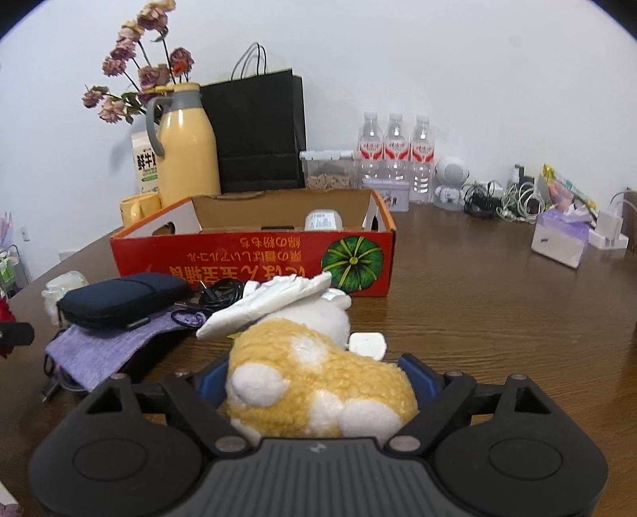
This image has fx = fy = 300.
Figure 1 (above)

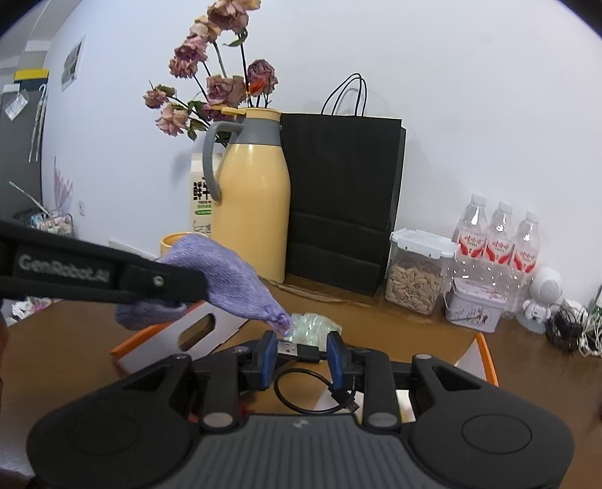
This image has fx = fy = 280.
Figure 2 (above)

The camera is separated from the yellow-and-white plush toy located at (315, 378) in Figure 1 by 0.10m.
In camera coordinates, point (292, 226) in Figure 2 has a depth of 0.56m.
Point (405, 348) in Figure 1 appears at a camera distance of 0.23m.
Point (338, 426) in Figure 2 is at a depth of 0.05m.
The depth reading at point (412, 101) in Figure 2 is 0.47m.
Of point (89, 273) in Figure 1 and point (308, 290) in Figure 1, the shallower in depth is point (308, 290) in Figure 1.
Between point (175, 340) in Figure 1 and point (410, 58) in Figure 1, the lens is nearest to point (175, 340) in Figure 1.
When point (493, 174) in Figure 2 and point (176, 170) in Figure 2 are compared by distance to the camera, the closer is point (493, 174) in Figure 2.
